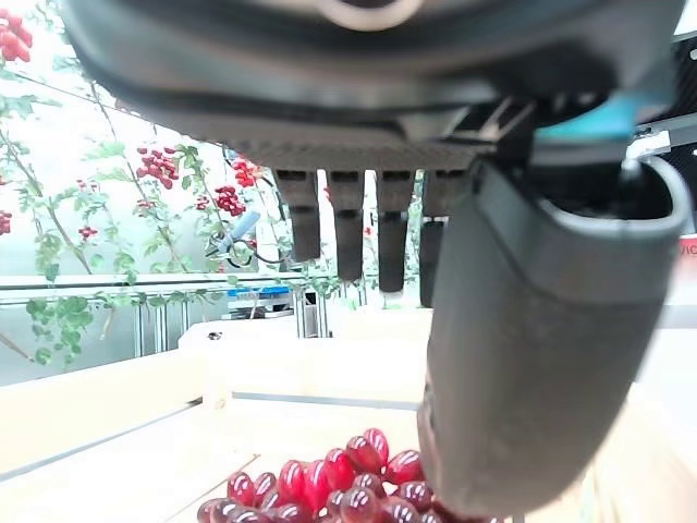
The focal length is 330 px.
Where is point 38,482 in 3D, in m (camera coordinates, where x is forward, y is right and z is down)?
(0.225, -0.228, 0.148)

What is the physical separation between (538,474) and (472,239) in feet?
0.173

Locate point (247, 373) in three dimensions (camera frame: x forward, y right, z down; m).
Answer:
(0.360, -0.127, 0.111)

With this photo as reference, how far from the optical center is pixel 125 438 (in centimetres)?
28.1

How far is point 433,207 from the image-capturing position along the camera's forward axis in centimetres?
12.3

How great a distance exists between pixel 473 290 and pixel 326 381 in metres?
0.286

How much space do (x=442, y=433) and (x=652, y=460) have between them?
123 millimetres

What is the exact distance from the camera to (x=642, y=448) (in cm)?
15.0

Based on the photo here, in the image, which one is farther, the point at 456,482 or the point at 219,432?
the point at 219,432

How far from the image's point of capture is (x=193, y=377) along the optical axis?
35.2 centimetres

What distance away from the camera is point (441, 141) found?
0.062 meters

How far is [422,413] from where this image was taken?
0.087 m

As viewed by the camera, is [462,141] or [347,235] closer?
[462,141]

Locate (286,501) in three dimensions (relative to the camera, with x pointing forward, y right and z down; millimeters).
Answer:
(222, -52, 155)

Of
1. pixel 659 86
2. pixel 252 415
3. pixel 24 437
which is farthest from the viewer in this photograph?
pixel 252 415

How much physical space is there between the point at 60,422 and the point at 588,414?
0.339 metres

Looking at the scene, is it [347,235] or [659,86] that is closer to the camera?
[659,86]

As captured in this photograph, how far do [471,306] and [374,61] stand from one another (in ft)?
0.150

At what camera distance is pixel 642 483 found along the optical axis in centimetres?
14.4

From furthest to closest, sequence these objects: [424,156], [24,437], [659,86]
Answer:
[24,437] → [424,156] → [659,86]

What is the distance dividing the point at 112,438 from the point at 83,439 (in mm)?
22

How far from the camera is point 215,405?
0.362 m

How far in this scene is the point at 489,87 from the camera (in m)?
0.053
